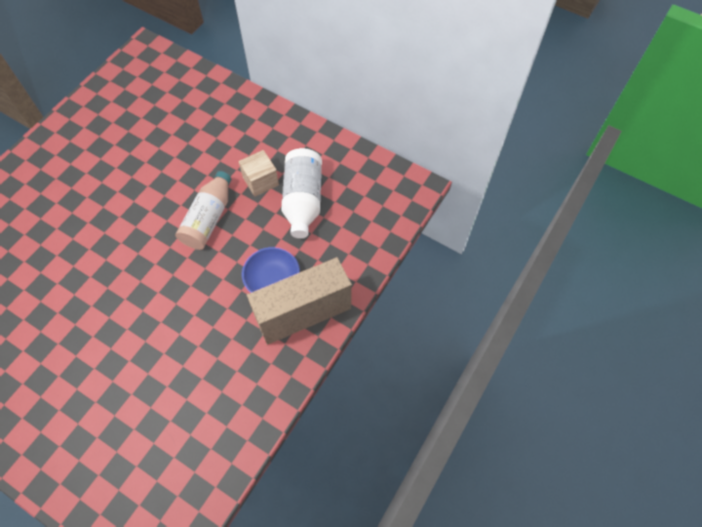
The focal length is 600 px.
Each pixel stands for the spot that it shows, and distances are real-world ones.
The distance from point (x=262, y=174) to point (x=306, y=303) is 12 inches.
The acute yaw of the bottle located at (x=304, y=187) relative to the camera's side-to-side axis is 89°.
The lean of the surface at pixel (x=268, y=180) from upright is 0°.
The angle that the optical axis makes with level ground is 63°.
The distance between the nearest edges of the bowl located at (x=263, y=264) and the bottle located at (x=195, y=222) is 3 inches.
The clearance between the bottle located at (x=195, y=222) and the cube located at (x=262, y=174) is 1 inch.
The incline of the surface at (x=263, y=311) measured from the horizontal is 0°.
